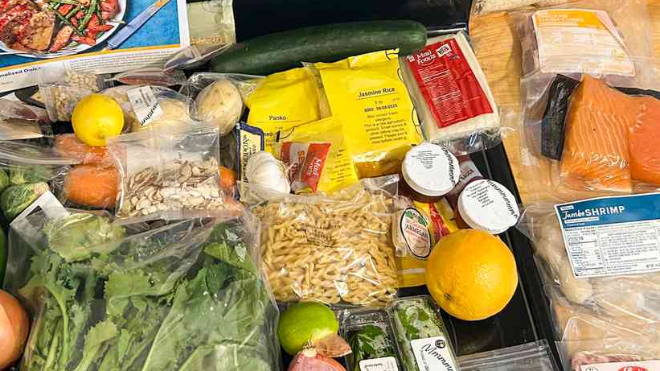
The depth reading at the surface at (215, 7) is 94.7 centimetres.
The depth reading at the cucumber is 96.7 centimetres.
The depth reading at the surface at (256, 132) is 95.7 centimetres.
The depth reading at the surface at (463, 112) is 94.9 centimetres.
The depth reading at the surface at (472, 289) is 82.5 centimetres.
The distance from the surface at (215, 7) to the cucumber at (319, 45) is 10.6 centimetres.
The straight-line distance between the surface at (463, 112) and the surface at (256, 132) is 19.5 centimetres.
